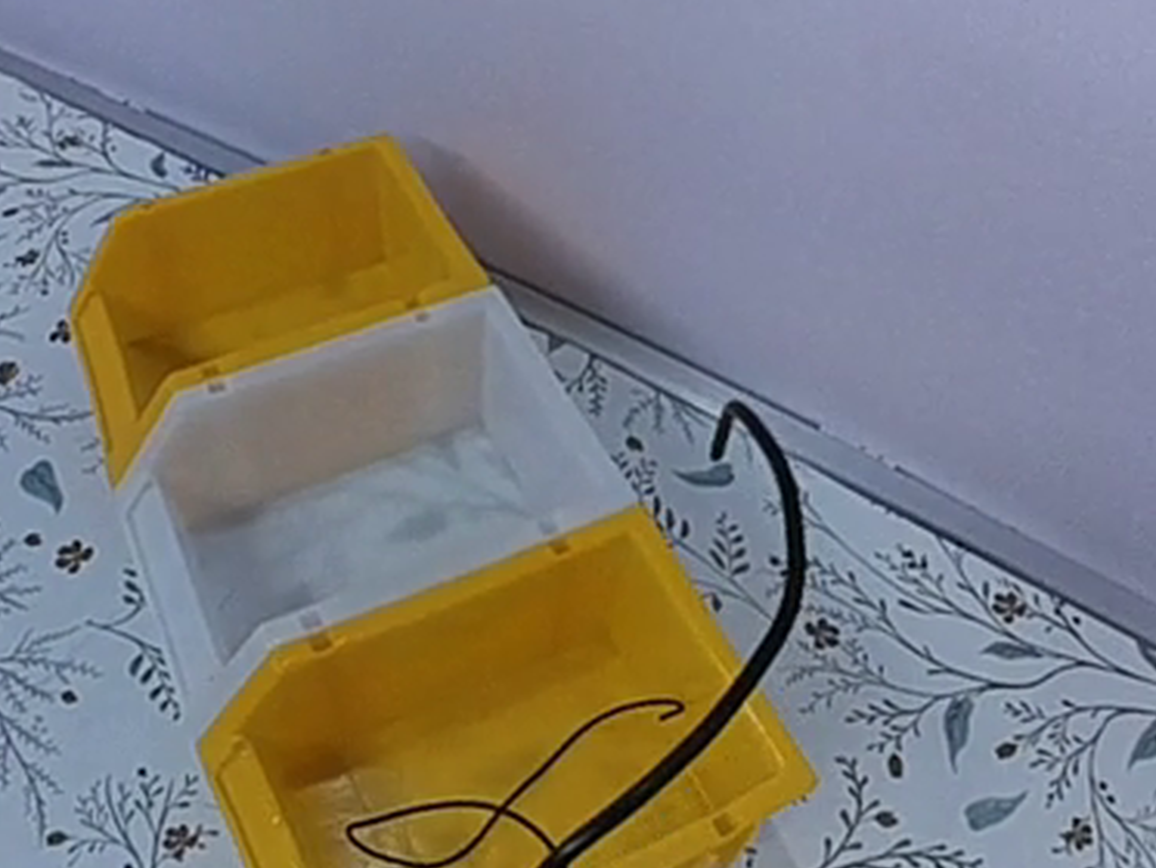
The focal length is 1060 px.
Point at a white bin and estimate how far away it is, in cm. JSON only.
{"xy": [348, 475], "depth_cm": 46.8}
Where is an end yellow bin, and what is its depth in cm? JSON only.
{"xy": [218, 277], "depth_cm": 50.9}
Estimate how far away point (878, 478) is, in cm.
49.4
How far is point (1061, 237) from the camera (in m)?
0.368
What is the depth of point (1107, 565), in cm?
45.0
